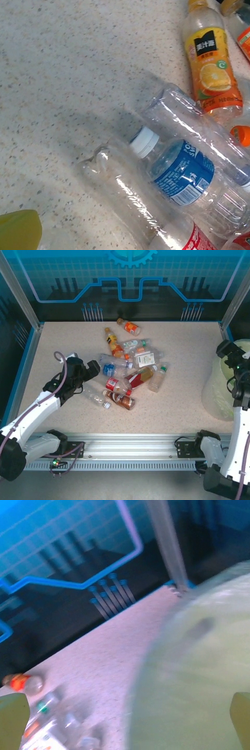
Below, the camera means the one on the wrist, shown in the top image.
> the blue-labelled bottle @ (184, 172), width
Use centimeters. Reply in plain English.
The breadth of the blue-labelled bottle @ (184, 172) is about 5.8 centimeters.
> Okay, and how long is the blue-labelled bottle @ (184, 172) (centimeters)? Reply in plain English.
From one end to the other, the blue-labelled bottle @ (184, 172) is roughly 15.6 centimeters.
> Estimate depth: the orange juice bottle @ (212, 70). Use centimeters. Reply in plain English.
The orange juice bottle @ (212, 70) appears at a camera distance of 30.3 centimeters.
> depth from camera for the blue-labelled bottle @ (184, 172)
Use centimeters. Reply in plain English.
From the lens, the blue-labelled bottle @ (184, 172) is about 22.7 centimeters away.
